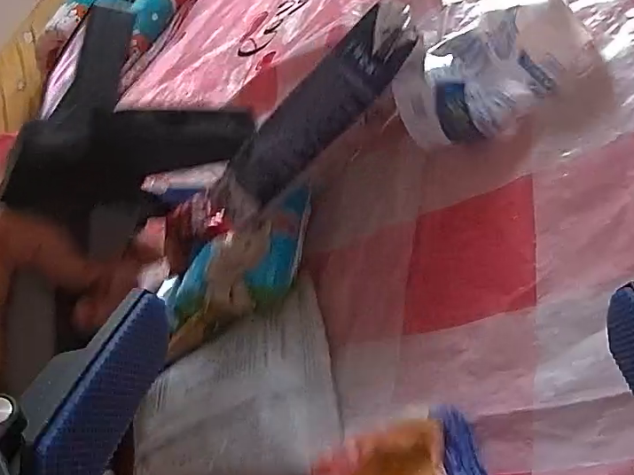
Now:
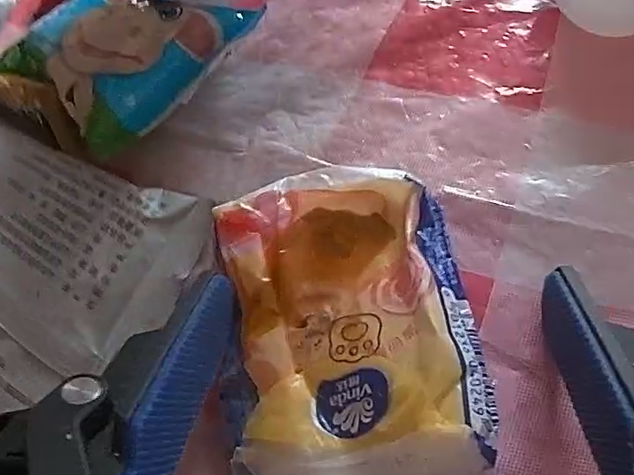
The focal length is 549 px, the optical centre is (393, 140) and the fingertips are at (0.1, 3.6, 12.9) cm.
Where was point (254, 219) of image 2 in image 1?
[334, 466]
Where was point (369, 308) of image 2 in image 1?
out of view
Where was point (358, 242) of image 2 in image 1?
[407, 464]
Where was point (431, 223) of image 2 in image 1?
[456, 445]
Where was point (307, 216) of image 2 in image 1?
[370, 451]
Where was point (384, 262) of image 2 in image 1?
out of view
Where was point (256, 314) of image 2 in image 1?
out of view
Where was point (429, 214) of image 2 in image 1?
[453, 438]
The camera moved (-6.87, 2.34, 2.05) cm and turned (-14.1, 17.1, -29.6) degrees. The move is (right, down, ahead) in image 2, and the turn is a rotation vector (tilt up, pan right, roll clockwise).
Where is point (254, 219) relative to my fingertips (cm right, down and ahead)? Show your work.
In image 1: (334, 466)
Lens distortion: too large to triangulate
Depth by eye ≈ 12.6 cm
Right of the camera = (x - centre x) * depth / focal length = (254 - 393) * 12.6 / 549 = -3.2 cm
Down from the camera = (y - centre y) * depth / focal length = (219 - 140) * 12.6 / 549 = 1.8 cm
From the fingertips = (right, down, depth) - fingertips = (-3.2, 1.8, 12.6) - (0.1, 3.6, 12.9) = (-3.3, -1.8, -0.3) cm
Between the fingers? maybe
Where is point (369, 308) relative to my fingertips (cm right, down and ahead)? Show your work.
In image 1: out of view, so can't triangulate
Depth by eye ≈ 11.2 cm
Right of the camera ≈ -0.5 cm
Down from the camera ≈ 3.6 cm
From the fingertips = (right, down, depth) - fingertips = (-0.5, 3.6, 11.2) - (0.1, 3.6, 12.9) = (-0.6, 0.0, -1.7) cm
Between the fingers? yes
